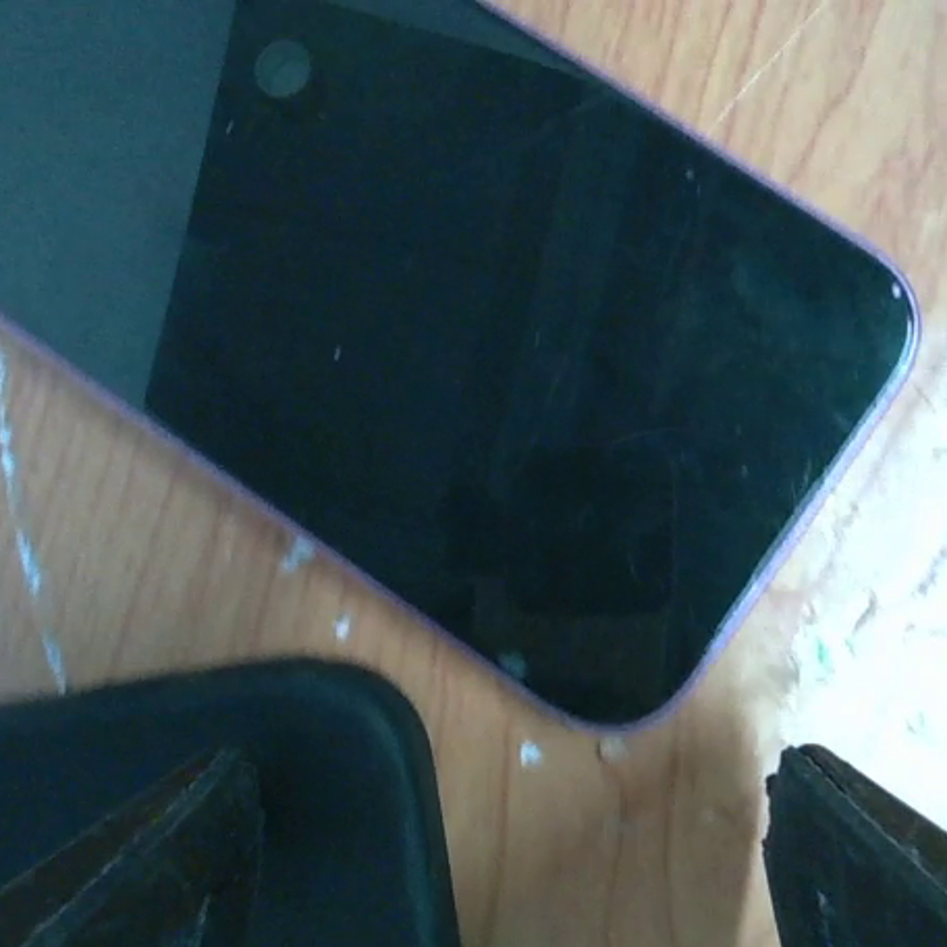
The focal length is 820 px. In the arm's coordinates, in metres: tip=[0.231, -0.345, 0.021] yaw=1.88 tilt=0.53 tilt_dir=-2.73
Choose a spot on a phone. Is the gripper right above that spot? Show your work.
Phone: pixel (538, 358)
Where the gripper would land: (519, 773)
Offset right in the picture ≈ 0.003 m
Offset up in the picture ≈ 0.053 m
Picture right, in the arm's axes = (cos(yaw), sin(yaw)) = (cos(1.88), sin(1.88)) = (-0.304, 0.953)
Picture up, in the arm's axes = (-sin(yaw), cos(yaw)) = (-0.953, -0.304)
Move = offset right * picture right + offset up * picture up = 0.003 * (-0.304, 0.953) + 0.053 * (-0.953, -0.304) = (-0.051, -0.013) m
Goal = tip + move = (0.231, -0.345) + (-0.051, -0.013) = (0.180, -0.358) m
Length of the move = sqrt((-0.051)^2 + (-0.013)^2) = 0.053 m
Lined up (within 0.02 m)? 0.053 >= 0.02, so no
